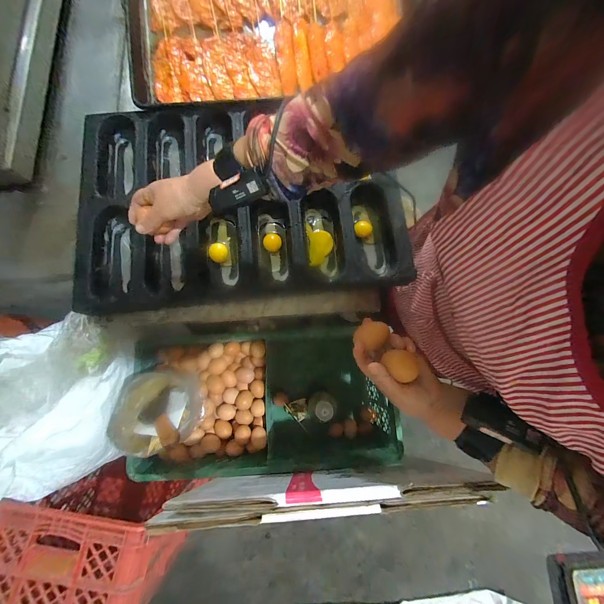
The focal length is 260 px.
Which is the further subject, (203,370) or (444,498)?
(203,370)

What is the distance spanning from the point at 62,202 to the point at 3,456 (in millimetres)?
497

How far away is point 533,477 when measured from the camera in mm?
269

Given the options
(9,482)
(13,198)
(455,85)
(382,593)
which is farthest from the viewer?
(382,593)

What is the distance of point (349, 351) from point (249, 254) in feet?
1.51

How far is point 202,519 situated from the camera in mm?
367

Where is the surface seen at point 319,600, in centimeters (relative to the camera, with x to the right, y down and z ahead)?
(7.0, 116.9, 100.2)

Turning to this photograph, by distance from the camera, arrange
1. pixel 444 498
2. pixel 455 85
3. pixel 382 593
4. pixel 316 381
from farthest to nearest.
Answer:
pixel 382 593 > pixel 316 381 > pixel 444 498 > pixel 455 85

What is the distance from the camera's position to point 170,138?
0.55 metres

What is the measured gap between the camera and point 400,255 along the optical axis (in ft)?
1.53

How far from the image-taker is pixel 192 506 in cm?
37.0

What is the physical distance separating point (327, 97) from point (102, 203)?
0.45m

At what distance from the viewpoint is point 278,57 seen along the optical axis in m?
0.55

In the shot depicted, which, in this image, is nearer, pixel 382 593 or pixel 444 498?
pixel 444 498

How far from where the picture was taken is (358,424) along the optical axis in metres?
0.75

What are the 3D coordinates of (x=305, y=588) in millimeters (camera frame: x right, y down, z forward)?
(14, 1196, 1066)

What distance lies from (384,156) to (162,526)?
56.3cm

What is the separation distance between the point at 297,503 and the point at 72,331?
0.49 metres

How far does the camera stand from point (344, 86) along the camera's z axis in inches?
9.59

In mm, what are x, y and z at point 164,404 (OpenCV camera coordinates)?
(-365, 271, 676)

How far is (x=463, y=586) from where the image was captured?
1.01 meters

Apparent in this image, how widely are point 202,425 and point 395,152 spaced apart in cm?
73.0

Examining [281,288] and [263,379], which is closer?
[281,288]
